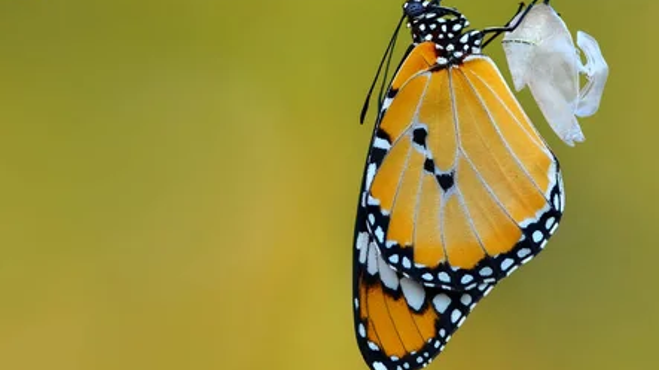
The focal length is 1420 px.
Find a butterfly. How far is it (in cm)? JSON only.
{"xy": [445, 189], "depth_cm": 16.5}
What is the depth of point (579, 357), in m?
0.21
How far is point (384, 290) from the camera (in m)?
0.16
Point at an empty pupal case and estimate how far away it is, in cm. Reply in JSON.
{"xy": [557, 70], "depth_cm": 14.8}
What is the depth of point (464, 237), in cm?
16.3
